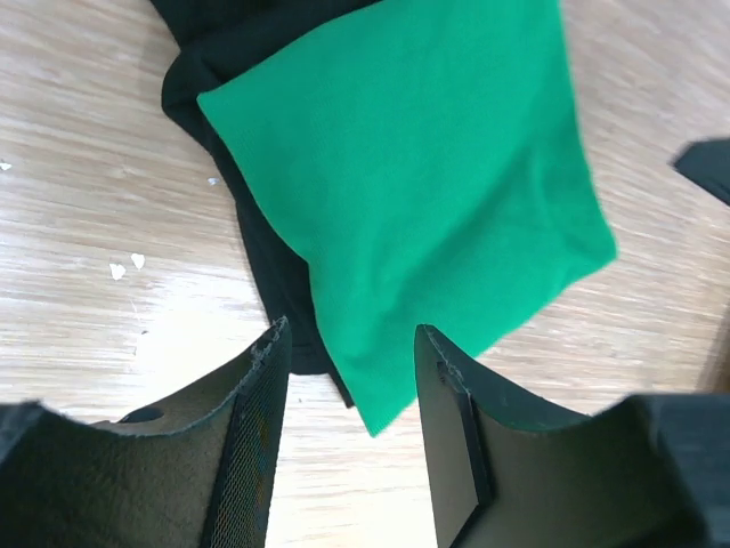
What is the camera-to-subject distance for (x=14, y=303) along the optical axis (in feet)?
0.644

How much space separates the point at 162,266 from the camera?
0.714 ft

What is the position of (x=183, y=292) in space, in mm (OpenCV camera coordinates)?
(-92, 8, 225)

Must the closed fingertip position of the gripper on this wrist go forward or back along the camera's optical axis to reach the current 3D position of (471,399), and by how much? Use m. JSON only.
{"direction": "back", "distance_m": 0.065}

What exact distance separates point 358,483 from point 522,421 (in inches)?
10.52

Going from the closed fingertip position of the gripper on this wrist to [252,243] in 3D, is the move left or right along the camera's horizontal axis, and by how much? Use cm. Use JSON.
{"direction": "left", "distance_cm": 5.4}

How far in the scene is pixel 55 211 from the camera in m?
0.194

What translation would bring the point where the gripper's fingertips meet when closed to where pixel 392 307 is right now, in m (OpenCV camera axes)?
(0.017, -0.003, 0.073)

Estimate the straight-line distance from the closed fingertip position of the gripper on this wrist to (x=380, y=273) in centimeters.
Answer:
6.7

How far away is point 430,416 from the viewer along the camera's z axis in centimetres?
11.9

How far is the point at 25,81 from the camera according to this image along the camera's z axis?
0.178 m

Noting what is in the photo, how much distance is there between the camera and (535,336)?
34.0 centimetres

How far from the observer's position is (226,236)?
226mm

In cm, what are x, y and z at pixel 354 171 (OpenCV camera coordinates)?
(-0.5, -4.4, 19.0)

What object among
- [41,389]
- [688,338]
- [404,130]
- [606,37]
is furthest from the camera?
[688,338]

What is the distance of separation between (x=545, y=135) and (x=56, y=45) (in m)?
0.217

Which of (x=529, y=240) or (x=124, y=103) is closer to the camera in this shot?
(x=124, y=103)

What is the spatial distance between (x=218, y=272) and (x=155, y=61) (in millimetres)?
100

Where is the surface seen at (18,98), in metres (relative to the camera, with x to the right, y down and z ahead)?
(-0.140, -0.072, 0.178)

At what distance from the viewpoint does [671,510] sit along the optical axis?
0.035m

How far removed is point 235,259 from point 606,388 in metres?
0.343

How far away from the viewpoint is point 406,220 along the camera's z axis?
8.17 inches

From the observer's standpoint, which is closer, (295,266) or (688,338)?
(295,266)

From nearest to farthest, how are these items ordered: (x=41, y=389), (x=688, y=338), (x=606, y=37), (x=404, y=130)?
1. (x=404, y=130)
2. (x=41, y=389)
3. (x=606, y=37)
4. (x=688, y=338)

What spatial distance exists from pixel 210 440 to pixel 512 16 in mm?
195

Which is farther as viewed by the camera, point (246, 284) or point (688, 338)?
point (688, 338)

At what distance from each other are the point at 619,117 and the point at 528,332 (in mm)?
167
